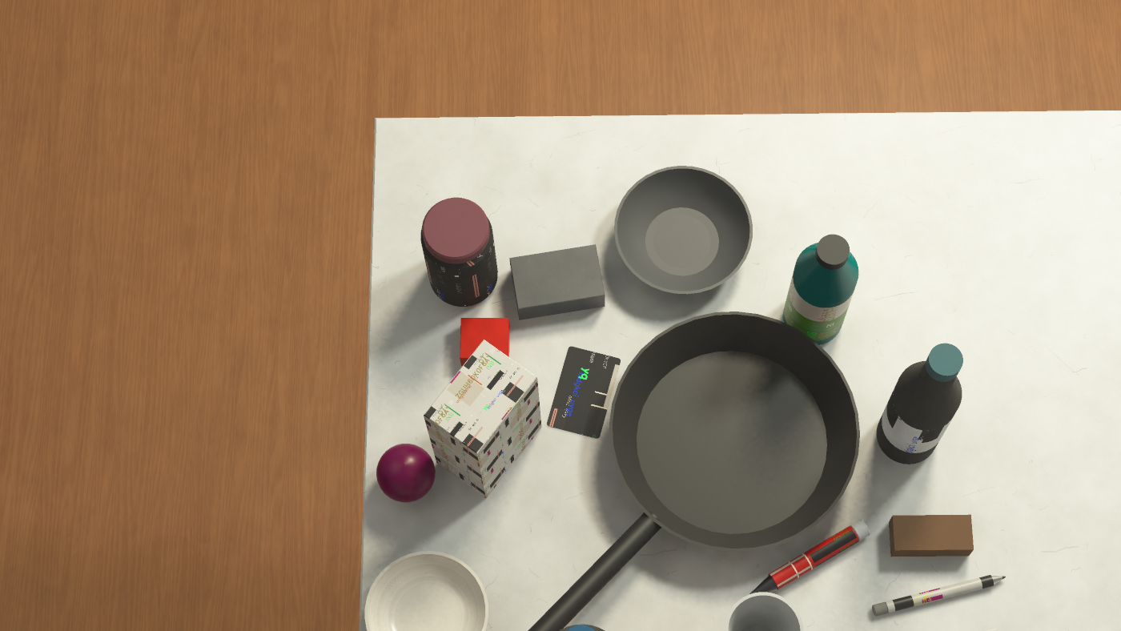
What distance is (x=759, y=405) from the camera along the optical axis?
1962 mm

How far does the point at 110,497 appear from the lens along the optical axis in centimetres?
285.2

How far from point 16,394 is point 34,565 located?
25.9 cm

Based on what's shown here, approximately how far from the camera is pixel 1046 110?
303.5 centimetres

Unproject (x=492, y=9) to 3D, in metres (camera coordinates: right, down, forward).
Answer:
(-0.105, -0.477, 3.109)

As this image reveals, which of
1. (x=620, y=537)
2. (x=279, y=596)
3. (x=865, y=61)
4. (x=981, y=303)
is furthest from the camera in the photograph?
(x=865, y=61)

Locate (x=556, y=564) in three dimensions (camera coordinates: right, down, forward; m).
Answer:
(-0.004, 0.239, 1.916)

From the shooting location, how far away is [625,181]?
2.05 metres

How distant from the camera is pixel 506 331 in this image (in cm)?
197.2

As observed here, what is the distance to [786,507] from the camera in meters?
1.93

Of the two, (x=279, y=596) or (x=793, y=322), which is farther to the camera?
(x=279, y=596)

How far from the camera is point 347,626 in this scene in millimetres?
2783

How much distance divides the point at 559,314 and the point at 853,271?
12.23 inches

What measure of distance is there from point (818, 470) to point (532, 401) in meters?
0.30

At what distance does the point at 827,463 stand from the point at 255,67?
57.30 inches

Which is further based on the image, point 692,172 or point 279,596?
point 279,596

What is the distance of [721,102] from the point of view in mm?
3048
